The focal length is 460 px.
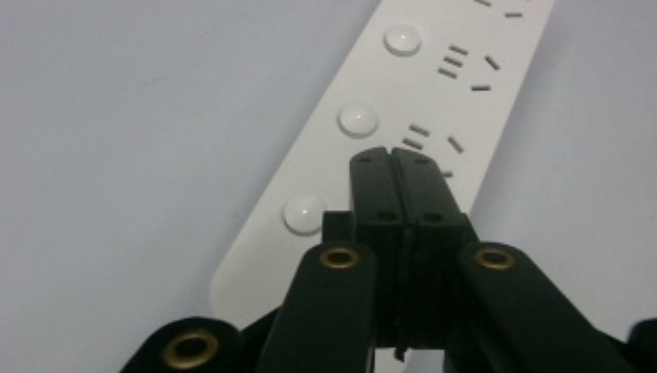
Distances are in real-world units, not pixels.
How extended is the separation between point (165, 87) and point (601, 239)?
204 millimetres

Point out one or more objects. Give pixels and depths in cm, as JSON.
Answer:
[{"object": "power strip", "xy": [405, 104], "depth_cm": 17.6}]

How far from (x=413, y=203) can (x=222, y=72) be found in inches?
6.22

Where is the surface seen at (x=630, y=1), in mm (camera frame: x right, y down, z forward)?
(162, -99, 238)

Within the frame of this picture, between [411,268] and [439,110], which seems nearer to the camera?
[411,268]

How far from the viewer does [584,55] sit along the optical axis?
0.733 feet

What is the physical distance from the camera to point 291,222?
15.6 centimetres

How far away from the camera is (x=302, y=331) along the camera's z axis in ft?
0.20

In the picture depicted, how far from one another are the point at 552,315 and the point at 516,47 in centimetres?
15.4

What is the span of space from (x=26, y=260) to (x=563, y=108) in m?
0.24

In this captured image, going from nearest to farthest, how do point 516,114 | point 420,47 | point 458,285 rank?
point 458,285 → point 420,47 → point 516,114

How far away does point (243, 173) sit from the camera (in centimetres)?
19.8

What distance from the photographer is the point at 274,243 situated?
15.4 cm

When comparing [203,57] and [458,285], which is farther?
[203,57]

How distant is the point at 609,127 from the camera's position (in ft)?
0.68

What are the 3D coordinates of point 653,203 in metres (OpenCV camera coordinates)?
(0.142, 0.007, 0.190)

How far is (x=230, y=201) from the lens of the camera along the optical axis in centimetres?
19.3

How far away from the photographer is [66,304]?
0.18m
